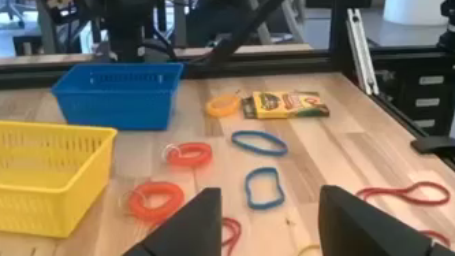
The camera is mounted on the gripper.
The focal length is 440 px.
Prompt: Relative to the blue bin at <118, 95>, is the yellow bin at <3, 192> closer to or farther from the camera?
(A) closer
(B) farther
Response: (A) closer

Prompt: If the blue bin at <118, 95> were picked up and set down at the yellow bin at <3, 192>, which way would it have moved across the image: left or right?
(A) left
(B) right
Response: (A) left

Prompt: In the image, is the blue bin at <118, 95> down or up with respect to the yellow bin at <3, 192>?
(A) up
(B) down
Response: (A) up

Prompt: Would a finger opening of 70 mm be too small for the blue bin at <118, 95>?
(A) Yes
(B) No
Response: (A) Yes

